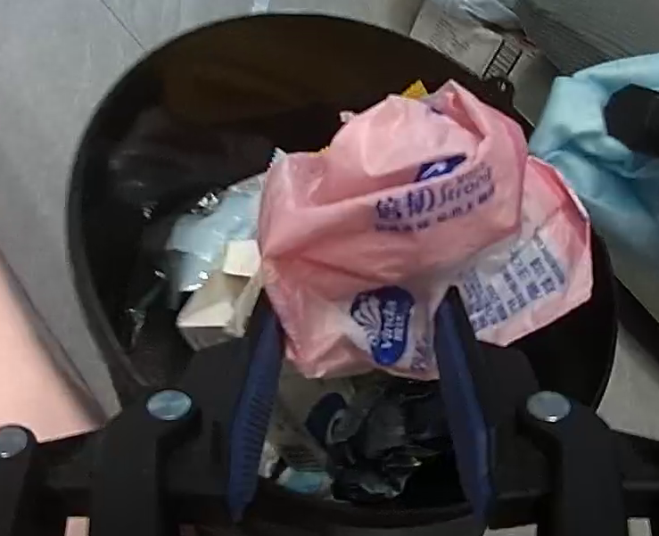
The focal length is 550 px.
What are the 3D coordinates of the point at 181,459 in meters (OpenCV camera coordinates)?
(-0.021, 0.029, 0.075)

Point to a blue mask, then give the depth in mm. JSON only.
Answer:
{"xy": [627, 190], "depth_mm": 141}

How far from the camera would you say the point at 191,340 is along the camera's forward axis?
0.635 feet

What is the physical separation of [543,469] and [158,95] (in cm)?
19.6

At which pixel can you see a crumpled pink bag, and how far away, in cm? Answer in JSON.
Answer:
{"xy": [424, 236], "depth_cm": 10.1}

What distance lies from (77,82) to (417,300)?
2.516 feet

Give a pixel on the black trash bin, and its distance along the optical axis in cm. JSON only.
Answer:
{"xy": [92, 164], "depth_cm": 17.2}

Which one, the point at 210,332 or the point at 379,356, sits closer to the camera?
the point at 379,356

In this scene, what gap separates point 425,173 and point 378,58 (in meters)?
0.18

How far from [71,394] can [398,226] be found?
4.31 inches

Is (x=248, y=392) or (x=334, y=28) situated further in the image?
(x=334, y=28)

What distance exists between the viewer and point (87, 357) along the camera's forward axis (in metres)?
0.55

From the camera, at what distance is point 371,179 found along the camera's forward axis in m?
0.10

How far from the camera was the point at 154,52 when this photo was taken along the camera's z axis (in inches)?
7.67

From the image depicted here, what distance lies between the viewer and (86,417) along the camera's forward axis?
144mm

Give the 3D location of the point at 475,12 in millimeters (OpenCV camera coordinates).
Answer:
(242, -415, 808)

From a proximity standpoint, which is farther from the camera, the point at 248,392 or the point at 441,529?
the point at 441,529

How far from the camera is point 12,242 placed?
1.882 ft

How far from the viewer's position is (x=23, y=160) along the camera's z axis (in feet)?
2.06

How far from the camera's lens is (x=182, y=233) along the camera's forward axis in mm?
214
